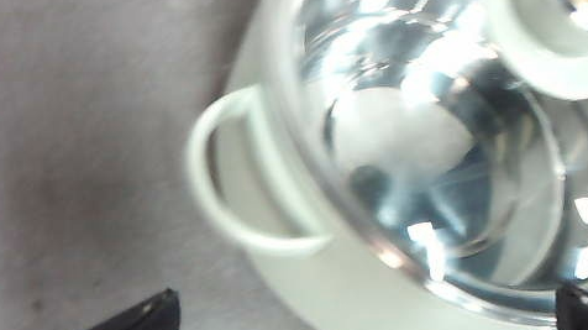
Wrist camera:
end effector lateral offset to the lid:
81 mm to the right.
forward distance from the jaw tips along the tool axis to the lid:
277 mm.
